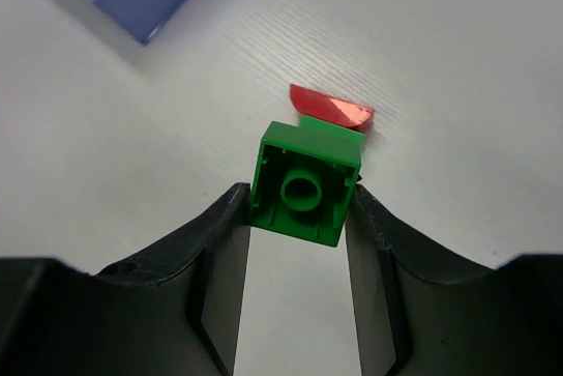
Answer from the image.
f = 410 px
1. Find the square green lego. Give the pixel, then the depth in meters. Not visible? Then just say "not visible".
302,183, 0.13 meters
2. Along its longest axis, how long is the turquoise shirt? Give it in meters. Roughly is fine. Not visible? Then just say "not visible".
not visible
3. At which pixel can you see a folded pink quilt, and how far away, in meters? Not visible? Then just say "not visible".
not visible
4. How wide should I open the fingers to get around the red rounded lego? Give it in meters. Roughly is fine. Not visible? Then just say "not visible".
0.02 meters
